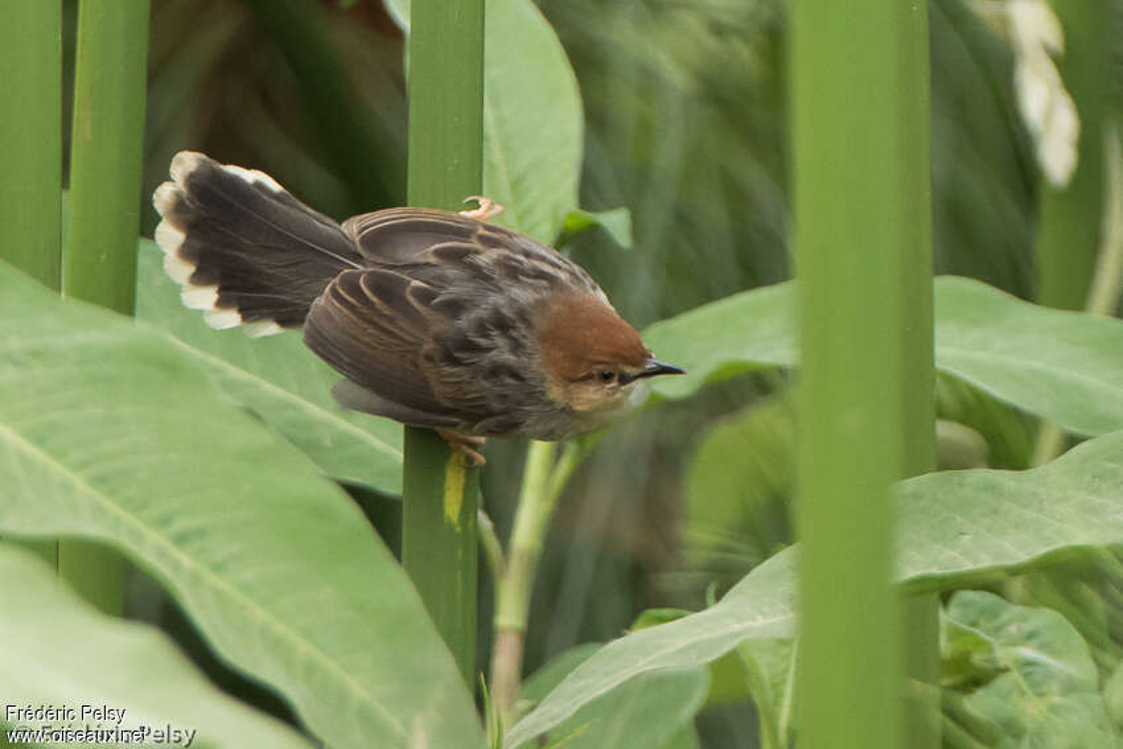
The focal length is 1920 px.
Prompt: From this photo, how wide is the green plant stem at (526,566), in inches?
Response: Something like 0.2 inches.

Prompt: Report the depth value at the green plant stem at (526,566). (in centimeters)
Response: 36.5 centimeters from the camera.

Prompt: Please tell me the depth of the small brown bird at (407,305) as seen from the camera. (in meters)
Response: The camera is 0.389 meters from the small brown bird at (407,305).

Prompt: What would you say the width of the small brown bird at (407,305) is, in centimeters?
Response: Something like 4.4 centimeters.

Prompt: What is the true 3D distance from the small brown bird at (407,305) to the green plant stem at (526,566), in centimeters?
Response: ~6.1 centimeters

